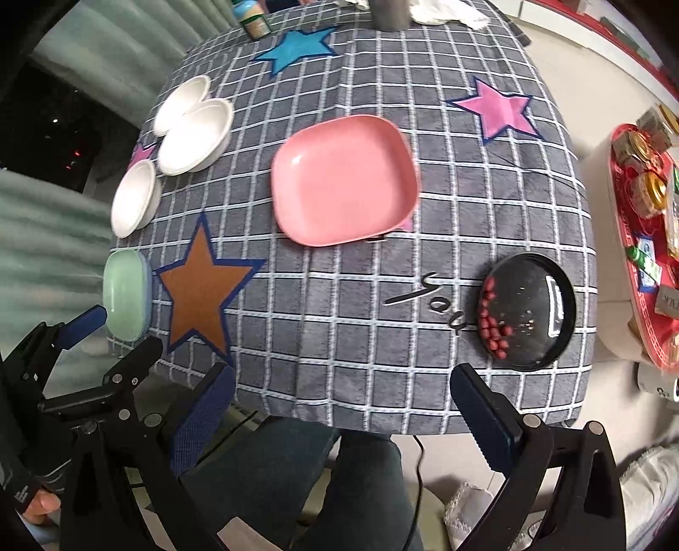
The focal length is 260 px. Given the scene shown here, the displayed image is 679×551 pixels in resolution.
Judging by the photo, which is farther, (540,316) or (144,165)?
(144,165)

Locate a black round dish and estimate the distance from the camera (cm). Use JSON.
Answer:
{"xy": [528, 311], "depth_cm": 20.2}

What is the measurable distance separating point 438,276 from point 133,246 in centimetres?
46.0

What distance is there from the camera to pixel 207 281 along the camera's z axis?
11.22 inches

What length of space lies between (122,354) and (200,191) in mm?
308

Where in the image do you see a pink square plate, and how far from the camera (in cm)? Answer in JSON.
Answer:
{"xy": [345, 180], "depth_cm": 25.8}

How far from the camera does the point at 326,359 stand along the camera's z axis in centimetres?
24.3

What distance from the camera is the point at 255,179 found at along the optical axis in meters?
0.284

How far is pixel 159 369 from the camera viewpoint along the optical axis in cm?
29.3

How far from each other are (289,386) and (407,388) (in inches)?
4.61

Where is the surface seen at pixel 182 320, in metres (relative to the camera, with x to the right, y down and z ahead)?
(-0.205, 0.043, 0.290)

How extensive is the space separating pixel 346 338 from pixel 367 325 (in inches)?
0.91

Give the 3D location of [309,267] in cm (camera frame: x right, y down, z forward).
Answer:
(-3.2, -1.9, 25.8)

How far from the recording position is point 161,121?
1.028 feet

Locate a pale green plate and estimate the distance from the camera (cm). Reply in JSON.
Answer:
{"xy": [125, 294], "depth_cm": 29.9}

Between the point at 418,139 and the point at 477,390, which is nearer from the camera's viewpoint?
the point at 477,390

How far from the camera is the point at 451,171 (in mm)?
235

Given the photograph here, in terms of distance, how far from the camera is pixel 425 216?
9.39 inches

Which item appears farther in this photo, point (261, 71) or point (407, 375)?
point (261, 71)

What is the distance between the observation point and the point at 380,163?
0.822ft
